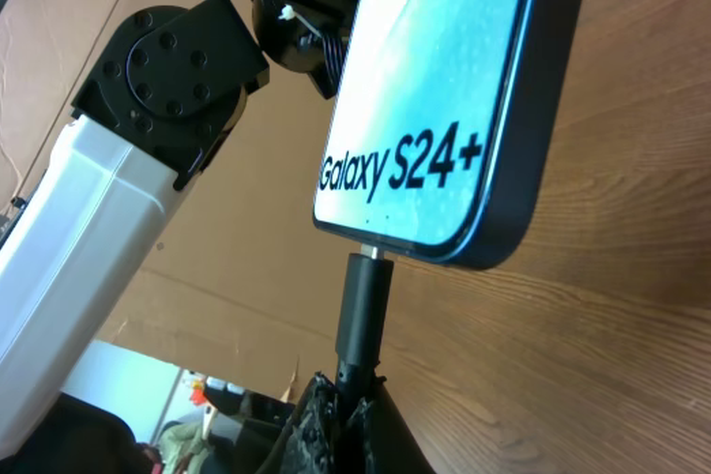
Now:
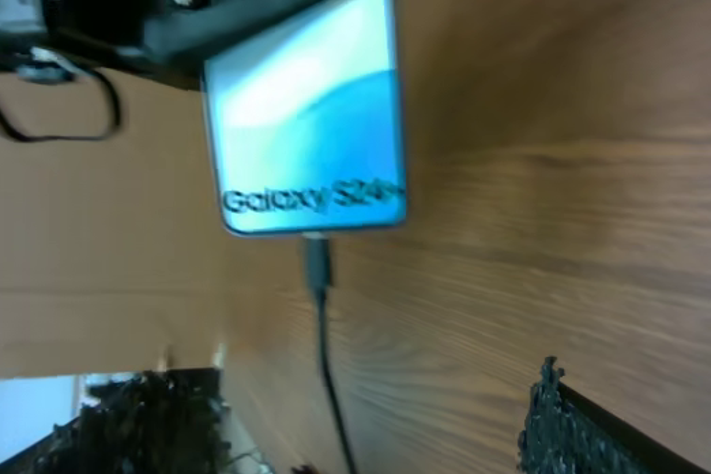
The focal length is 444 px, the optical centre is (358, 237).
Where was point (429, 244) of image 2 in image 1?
[633, 390]
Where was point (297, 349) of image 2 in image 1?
[431, 435]
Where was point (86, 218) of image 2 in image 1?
[269, 245]
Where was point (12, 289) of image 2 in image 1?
[196, 287]
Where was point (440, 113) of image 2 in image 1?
[677, 261]
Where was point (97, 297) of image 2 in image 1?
[254, 315]
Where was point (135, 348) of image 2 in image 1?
[268, 371]
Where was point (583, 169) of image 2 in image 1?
out of view
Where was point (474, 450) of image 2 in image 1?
out of view
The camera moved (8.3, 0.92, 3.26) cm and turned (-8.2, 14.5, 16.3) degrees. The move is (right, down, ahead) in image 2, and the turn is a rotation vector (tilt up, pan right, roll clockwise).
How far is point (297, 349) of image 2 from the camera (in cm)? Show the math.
In image 1: (431, 435)
Lens distortion: small
Without the rotation = (431, 435) rotated by (8.2, -14.5, -16.3) degrees = (359, 349)
Shift in x = 359 − 297 = 62 px
Pixels from centre = 359 − 358 = 1 px
Depth = (focal length × move right − pixels from centre × move ahead) / shift = (444 × 8.3 − 1 × 3.26) / 62 = (3685.2 − 3.26) / 62 = 3681.94 / 62 = 59.4 cm
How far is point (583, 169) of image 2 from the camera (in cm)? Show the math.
In image 1: out of view, so can't triangulate
Depth ≈ 26.4 cm
